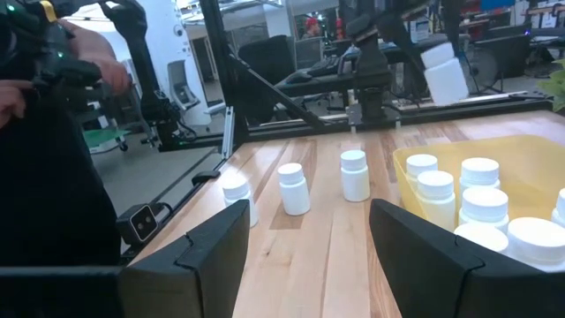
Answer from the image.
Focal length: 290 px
> The pill bottle at (436, 195) closer than 100 mm to the fingertips?
a: Yes
b: No
b: No
> How far are the tips of the gripper jaws from the cap at (536, 235)?
a: 405 mm
b: 211 mm
b: 211 mm
